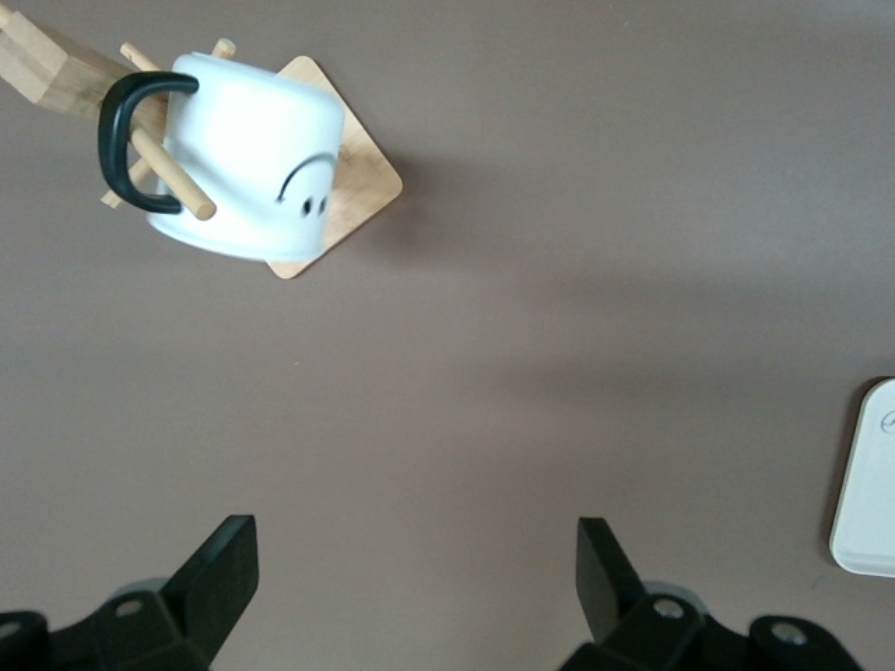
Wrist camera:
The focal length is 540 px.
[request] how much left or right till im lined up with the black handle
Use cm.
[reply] left 12.4
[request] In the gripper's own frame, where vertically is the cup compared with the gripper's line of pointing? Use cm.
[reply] up 15.1
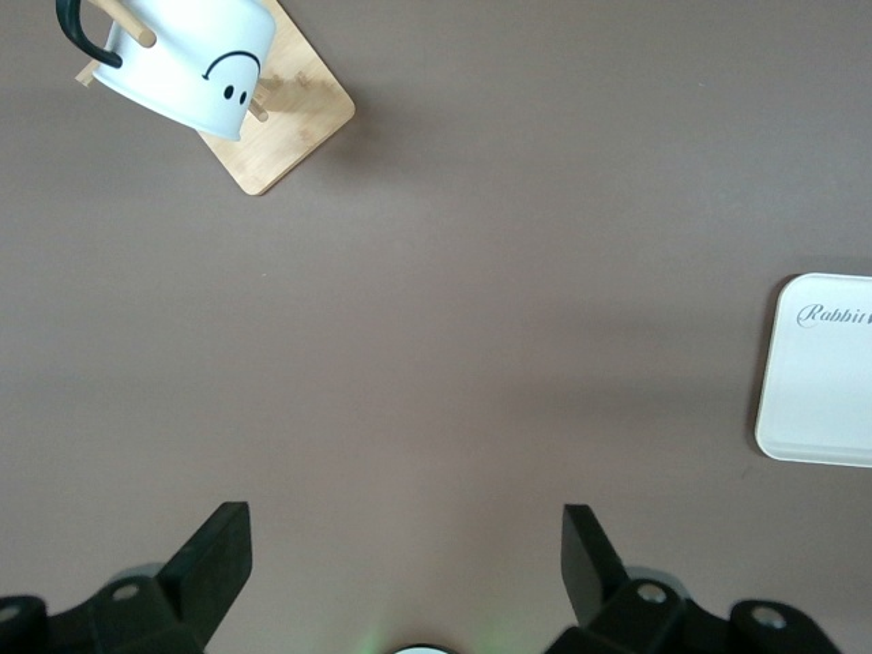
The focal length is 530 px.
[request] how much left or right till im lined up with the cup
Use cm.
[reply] left 13.9
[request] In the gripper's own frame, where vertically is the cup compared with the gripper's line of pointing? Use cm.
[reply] up 20.2
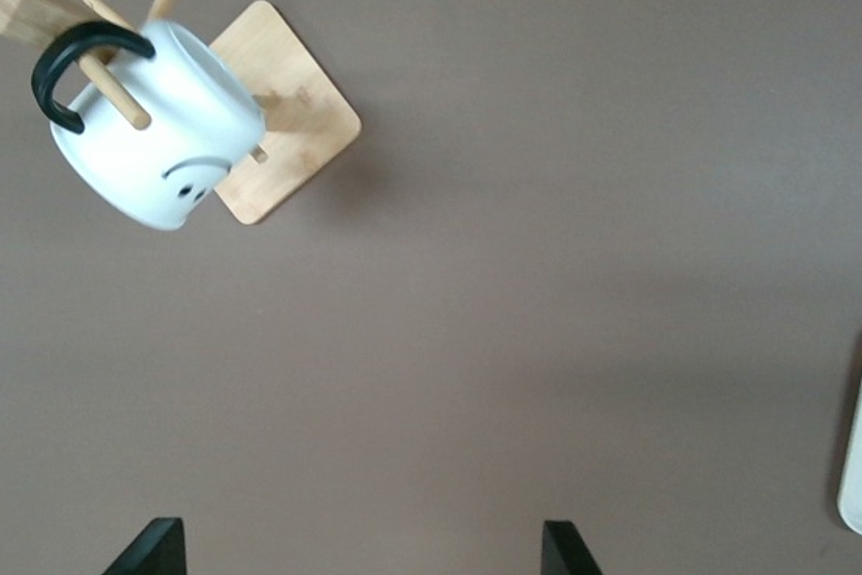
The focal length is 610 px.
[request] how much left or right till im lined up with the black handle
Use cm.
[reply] left 14.4
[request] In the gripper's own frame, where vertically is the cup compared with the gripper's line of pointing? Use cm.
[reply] up 13.1
